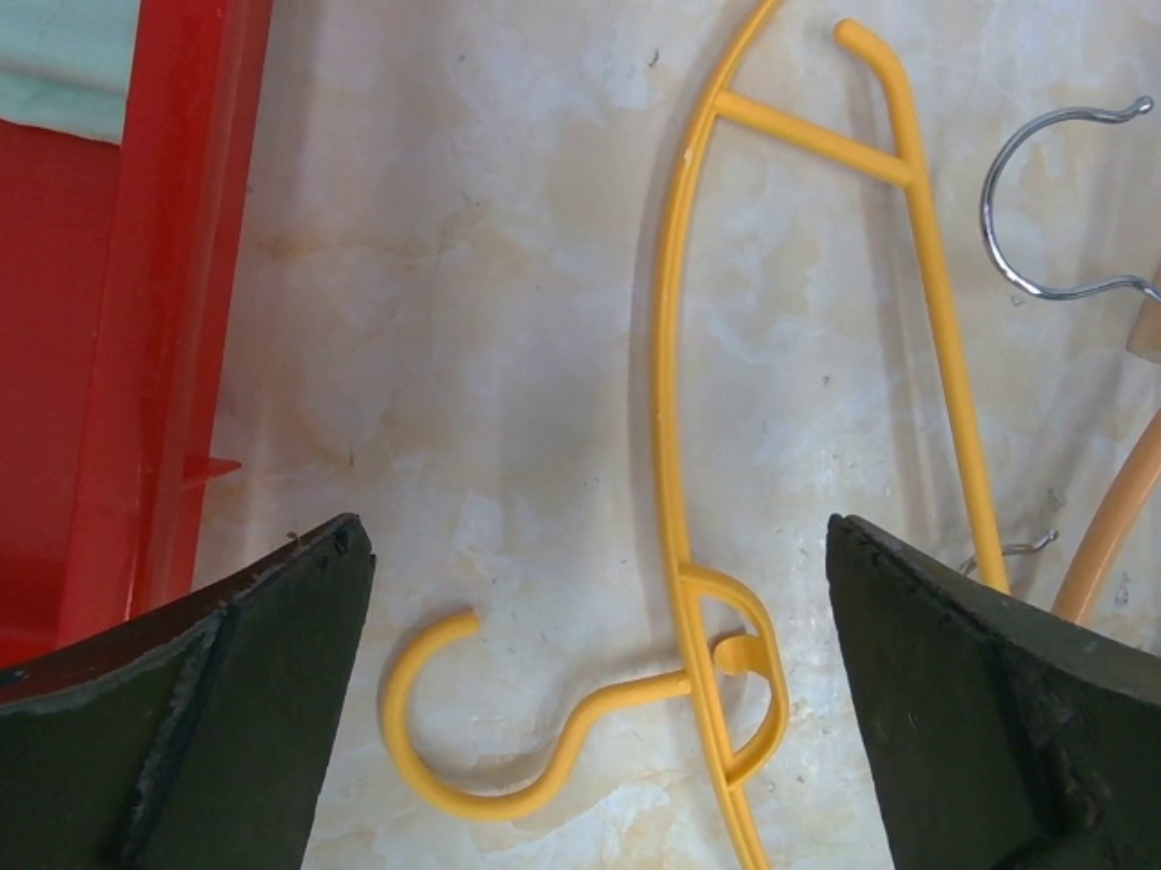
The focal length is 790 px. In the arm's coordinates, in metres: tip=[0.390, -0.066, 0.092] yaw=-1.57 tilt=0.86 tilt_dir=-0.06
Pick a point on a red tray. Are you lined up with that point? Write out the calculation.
Red tray: pixel (26, 249)
Going straight down, the gripper lands at: (578, 500)
Error right in the picture ≈ -0.145 m
Error up in the picture ≈ 0.067 m
Picture right, in the arm's axes = (cos(yaw), sin(yaw)) = (cos(-1.57), sin(-1.57)) = (0.001, -1.000)
Picture up, in the arm's axes = (-sin(yaw), cos(yaw)) = (1.000, 0.001)
Move = error right × picture right + error up × picture up = -0.145 × (0.001, -1.000) + 0.067 × (1.000, 0.001) = (0.067, 0.145) m
New position = tip + move = (0.390, -0.066) + (0.067, 0.145) = (0.457, 0.079) m
Length of the move = √(0.067² + 0.145²) = 0.160 m
Lined up (within 0.02 m)? 0.160 ≥ 0.02, so no
